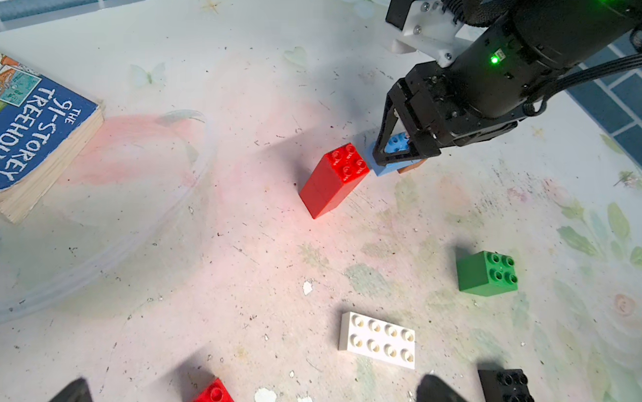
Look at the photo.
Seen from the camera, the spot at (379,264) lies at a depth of 36.3 centimetres.
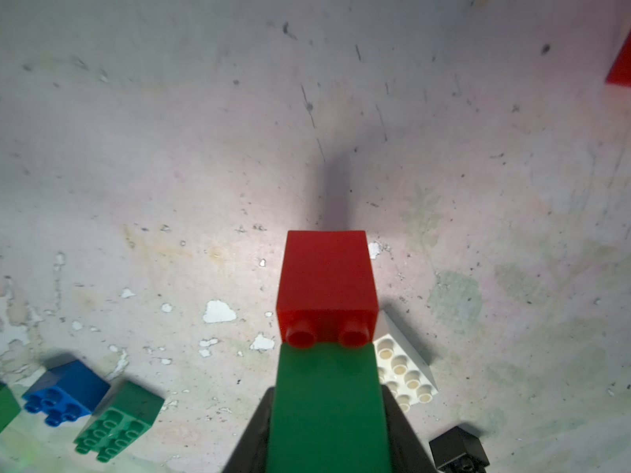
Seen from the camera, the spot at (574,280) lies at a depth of 15.1 centimetres.
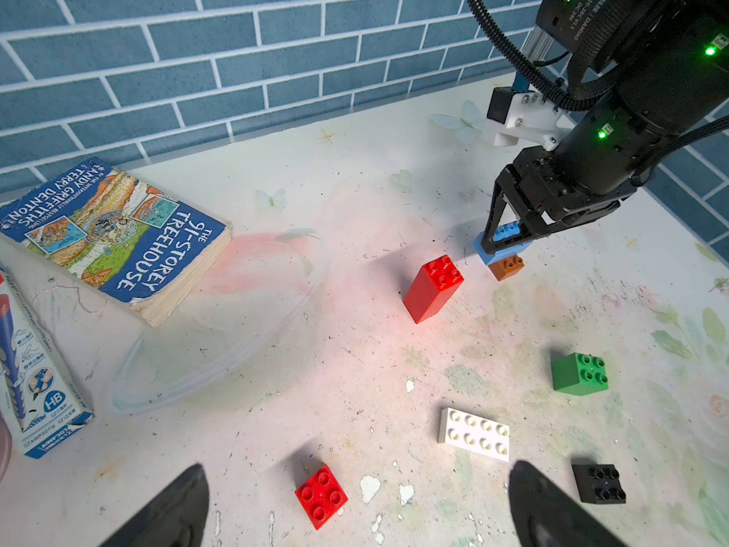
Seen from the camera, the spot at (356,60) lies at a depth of 49.7 centimetres.
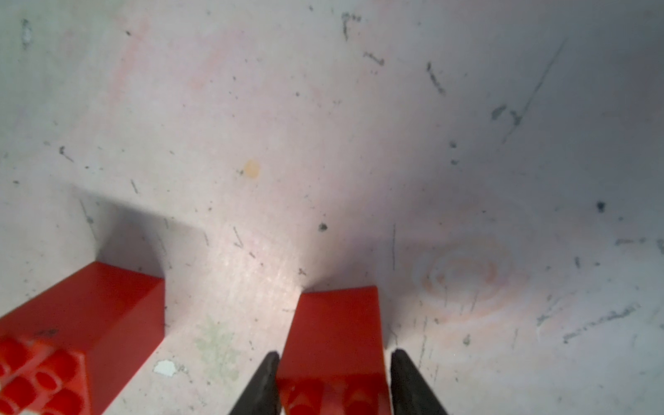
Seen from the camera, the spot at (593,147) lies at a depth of 9.1 centimetres.
